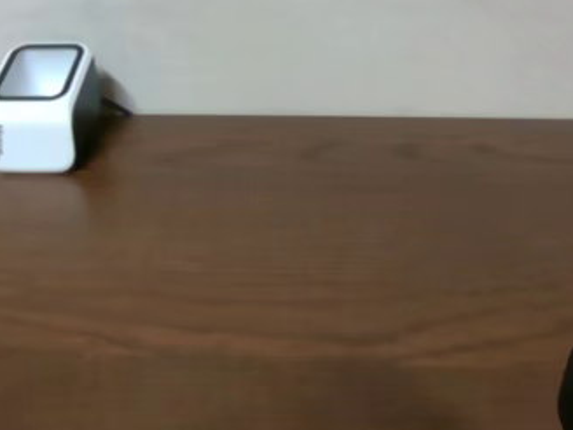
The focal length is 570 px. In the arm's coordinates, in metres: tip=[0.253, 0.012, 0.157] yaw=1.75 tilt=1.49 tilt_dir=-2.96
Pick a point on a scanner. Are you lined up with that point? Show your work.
Scanner: pixel (37, 105)
Going straight down, the gripper lands: below the picture
Gap right in the picture ≈ -0.197 m
Gap up in the picture ≈ 0.383 m
Picture right, in the arm's axes = (cos(yaw), sin(yaw)) = (cos(1.75), sin(1.75)) = (-0.178, 0.984)
Picture up, in the arm's axes = (-sin(yaw), cos(yaw)) = (-0.984, -0.178)
Move = gap right × picture right + gap up × picture up = -0.197 × (-0.178, 0.984) + 0.383 × (-0.984, -0.178) = (-0.342, -0.262) m
Target = tip + move = (0.253, 0.012) + (-0.342, -0.262) = (-0.089, -0.250) m
Distance to move = √((-0.342)² + (-0.262)²) = 0.431 m
Lined up (within 0.02 m)? 0.431 ≥ 0.02, so no
